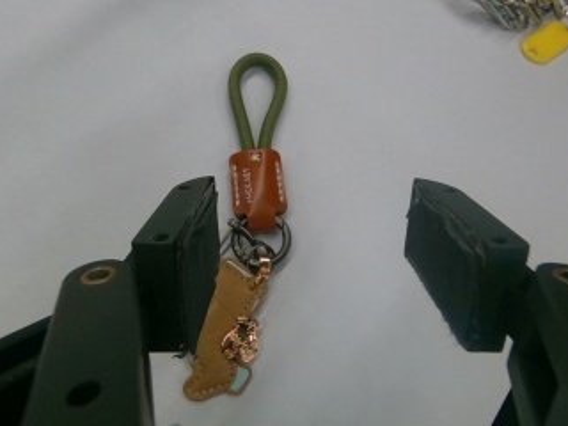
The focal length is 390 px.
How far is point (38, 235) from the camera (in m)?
0.172
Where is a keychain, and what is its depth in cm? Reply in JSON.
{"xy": [228, 341], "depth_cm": 15.9}
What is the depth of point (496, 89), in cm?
24.3
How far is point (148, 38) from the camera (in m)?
0.219
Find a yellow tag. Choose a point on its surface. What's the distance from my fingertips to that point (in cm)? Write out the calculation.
Where the fingertips would meet: at (306, 196), depth ≈ 10.8 cm
Yellow tag: at (547, 43), depth ≈ 25.8 cm
Forward = object depth − fingertip depth = 25.8 − 10.8 = 15.0 cm
Right of the fingertips ≈ 17.0 cm
Down from the fingertips ≈ -11.0 cm
Distance = √(forward² + right² + down²) = √(15.0² + 17.0² + (-11.0)²) = 25.2 cm
